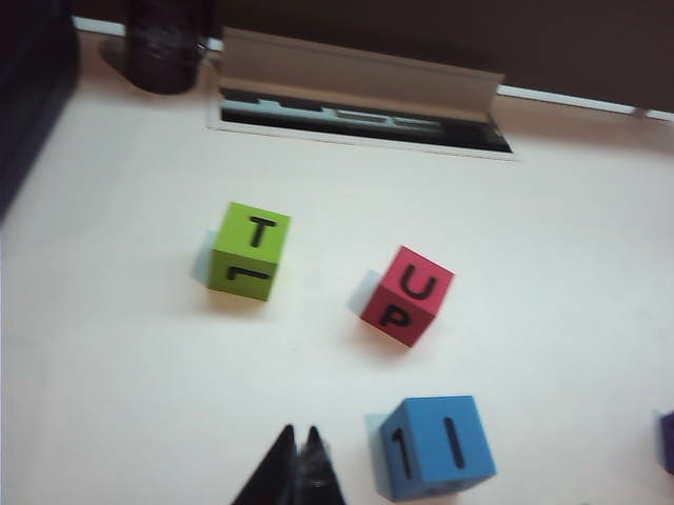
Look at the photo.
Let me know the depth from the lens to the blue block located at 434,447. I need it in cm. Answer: 29.2
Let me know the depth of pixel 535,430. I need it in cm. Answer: 37.6
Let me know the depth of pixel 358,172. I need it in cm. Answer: 52.2
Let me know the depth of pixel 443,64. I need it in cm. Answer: 61.8
